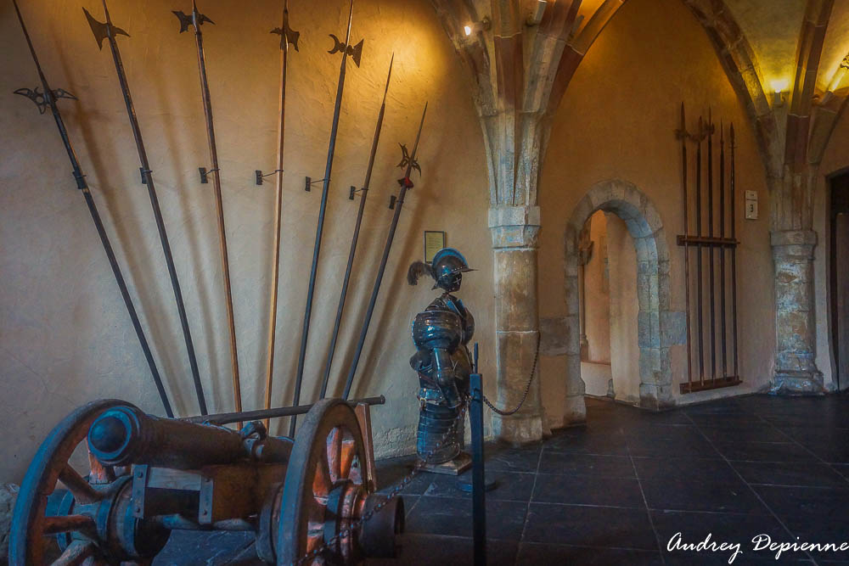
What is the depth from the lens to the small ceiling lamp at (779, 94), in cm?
679.3
